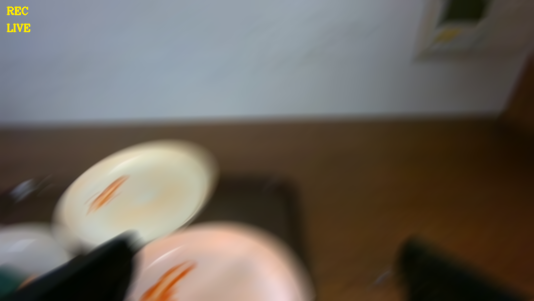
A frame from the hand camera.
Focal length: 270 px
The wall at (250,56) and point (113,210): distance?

around 383 mm

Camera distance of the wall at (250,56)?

around 564 mm

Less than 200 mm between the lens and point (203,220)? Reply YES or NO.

NO

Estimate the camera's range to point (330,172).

around 435 mm

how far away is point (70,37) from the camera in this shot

around 536 mm

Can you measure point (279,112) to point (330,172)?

around 237 mm

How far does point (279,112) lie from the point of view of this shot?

around 625 mm

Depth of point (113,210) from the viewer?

around 346 mm

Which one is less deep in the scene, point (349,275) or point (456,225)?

point (349,275)

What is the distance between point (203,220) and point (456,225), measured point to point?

around 309 mm

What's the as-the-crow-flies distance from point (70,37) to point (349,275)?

around 643 mm

